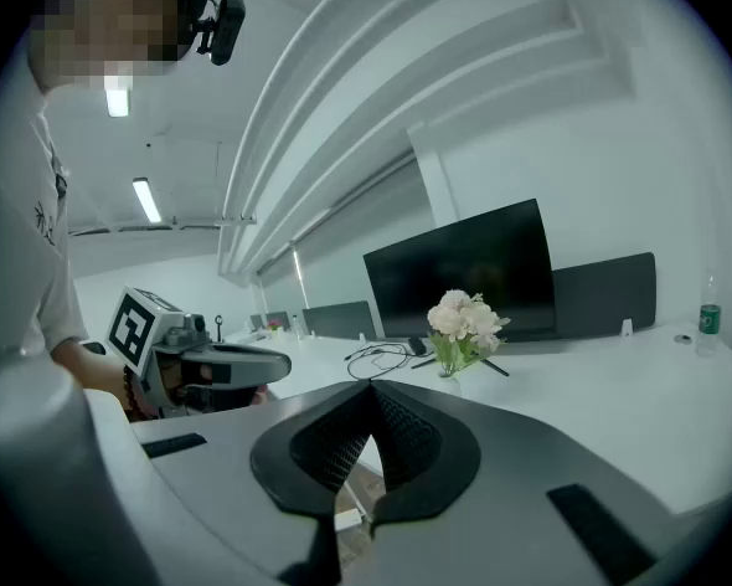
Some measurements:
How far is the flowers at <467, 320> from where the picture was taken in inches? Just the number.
11.5

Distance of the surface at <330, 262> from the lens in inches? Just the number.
62.2

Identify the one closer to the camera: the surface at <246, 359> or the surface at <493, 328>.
surface at <246, 359>

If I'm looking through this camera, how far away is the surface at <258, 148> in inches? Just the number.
41.0

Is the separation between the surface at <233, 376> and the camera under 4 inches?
No

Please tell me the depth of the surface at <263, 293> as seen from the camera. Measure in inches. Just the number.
121.1

